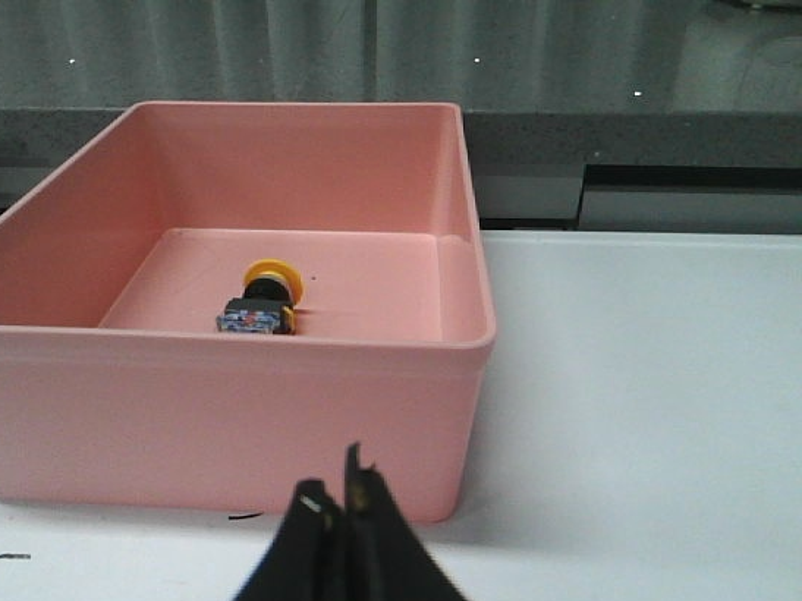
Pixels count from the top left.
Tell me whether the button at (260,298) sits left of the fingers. Yes.
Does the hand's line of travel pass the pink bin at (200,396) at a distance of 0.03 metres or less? No.
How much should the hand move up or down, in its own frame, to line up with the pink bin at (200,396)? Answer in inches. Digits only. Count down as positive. 2
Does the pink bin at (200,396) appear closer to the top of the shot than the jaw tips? Yes.
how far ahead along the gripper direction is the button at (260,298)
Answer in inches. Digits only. 12
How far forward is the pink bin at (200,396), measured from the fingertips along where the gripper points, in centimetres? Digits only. 16
